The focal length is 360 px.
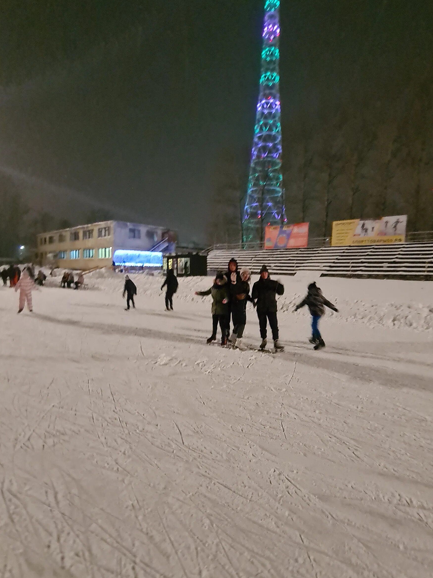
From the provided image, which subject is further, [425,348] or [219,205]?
[219,205]

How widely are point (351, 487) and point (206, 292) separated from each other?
5.71 meters

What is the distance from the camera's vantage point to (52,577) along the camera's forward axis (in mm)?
1843

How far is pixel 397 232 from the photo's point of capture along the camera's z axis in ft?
70.9

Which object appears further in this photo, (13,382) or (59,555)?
(13,382)

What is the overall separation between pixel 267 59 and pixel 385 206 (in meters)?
21.6

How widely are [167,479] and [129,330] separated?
262 inches

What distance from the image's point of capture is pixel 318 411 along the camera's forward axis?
4.05 m

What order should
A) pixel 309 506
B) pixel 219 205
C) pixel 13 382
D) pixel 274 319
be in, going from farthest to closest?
1. pixel 219 205
2. pixel 274 319
3. pixel 13 382
4. pixel 309 506

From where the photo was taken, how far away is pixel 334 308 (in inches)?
288

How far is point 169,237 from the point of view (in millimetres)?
51320

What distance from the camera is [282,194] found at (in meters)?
36.8

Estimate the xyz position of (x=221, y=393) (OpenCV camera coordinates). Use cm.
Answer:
(8, 137, 465)

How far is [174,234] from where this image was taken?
51486 millimetres

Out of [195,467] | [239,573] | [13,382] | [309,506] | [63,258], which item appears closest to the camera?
[239,573]

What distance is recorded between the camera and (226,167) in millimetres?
40472

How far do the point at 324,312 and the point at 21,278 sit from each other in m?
10.1

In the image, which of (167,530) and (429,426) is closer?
(167,530)

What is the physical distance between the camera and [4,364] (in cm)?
581

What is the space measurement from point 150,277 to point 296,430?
970 inches

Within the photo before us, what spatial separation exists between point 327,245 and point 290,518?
2765cm

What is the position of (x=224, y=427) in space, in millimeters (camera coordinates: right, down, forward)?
(90, 1426, 3627)

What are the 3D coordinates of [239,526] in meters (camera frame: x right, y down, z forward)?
(0.15, 1.50, 2.21)
